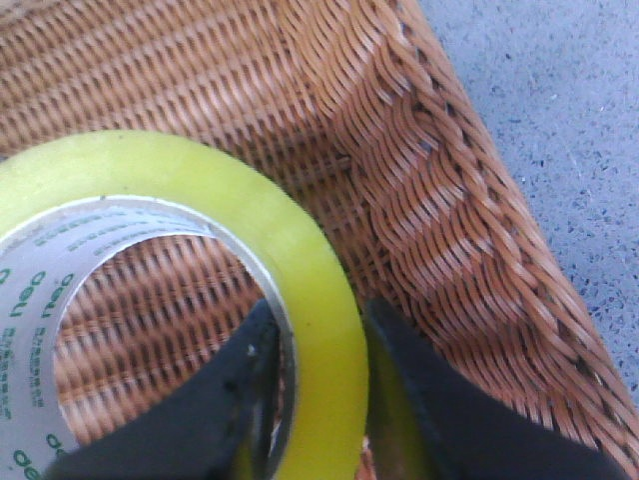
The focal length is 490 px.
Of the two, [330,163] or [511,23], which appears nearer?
[330,163]

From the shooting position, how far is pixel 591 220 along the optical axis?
0.711ft

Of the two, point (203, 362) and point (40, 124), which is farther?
point (40, 124)

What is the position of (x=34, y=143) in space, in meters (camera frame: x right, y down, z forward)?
(-0.130, -0.035, 0.226)

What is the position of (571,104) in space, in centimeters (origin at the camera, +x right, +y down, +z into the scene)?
(11.5, -5.3, 22.8)

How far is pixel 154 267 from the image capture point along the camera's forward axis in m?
0.213

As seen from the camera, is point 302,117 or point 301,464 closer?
point 301,464

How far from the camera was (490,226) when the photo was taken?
15.5 centimetres

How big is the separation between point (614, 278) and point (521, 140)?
2.79 inches

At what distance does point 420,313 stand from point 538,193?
79mm

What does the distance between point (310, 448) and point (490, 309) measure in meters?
0.090

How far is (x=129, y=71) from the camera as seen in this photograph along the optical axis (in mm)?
231

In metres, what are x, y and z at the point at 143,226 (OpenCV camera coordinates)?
(-0.051, 0.002, 0.142)

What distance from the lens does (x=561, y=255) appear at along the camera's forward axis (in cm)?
21.4

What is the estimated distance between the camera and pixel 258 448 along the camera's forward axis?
8.7cm

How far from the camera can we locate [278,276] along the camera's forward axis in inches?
4.20

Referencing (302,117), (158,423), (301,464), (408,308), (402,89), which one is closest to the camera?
(158,423)

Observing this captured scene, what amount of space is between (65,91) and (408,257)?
0.174 meters

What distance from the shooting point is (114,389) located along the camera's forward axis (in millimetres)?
204

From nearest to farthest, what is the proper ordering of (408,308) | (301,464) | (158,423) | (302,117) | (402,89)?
(158,423)
(301,464)
(402,89)
(408,308)
(302,117)

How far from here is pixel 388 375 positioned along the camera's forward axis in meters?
0.094

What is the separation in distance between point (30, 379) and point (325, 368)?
3.58 inches

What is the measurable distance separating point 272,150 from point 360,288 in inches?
2.83
